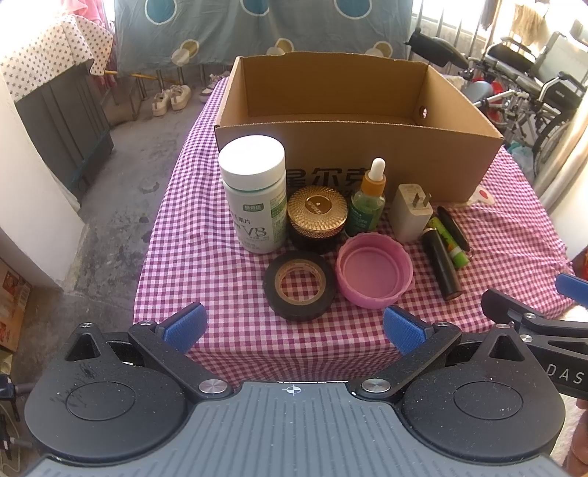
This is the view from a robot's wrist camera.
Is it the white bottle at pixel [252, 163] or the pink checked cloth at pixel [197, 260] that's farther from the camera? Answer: pink checked cloth
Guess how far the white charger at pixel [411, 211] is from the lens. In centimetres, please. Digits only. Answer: 24.0
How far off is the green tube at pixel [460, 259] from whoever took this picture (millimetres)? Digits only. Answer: 249
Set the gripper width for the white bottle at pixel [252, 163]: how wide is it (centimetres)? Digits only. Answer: 4.6
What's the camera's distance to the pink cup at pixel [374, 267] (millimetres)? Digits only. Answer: 253
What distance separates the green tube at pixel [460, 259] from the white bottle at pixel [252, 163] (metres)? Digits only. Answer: 0.223
